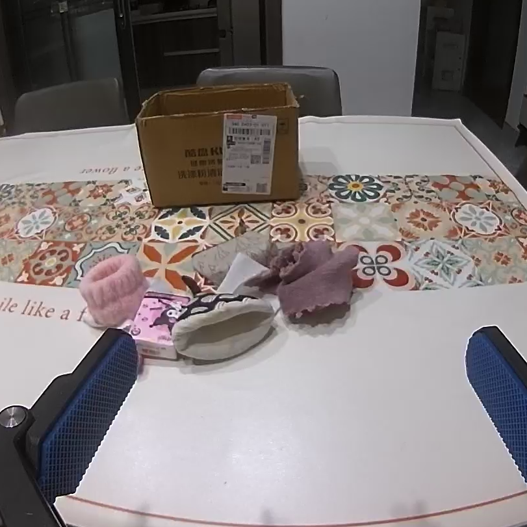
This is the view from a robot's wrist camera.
Question: In a selfie-style mirrored version of this photo, is the pink tissue pack on the left side?
Answer: No

Question: Would pulling the pink tissue pack to the left bring it closer to the centre of the photo?
Answer: No

Question: Sorting the image centre and the cardboard box at x=184, y=151 by x descending, which comes first, the object or the centre?
Answer: The centre

